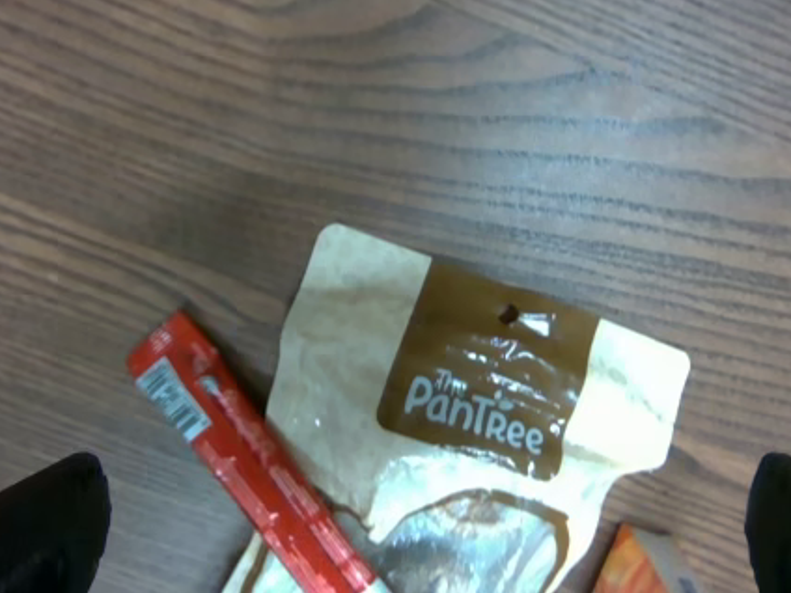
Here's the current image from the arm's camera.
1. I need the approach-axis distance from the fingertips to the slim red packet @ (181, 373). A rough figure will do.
12 centimeters
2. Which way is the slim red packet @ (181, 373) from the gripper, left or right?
left
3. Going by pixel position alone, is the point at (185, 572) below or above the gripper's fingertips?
below
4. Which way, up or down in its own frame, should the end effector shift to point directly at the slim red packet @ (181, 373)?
down
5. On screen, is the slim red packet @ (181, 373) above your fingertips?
yes
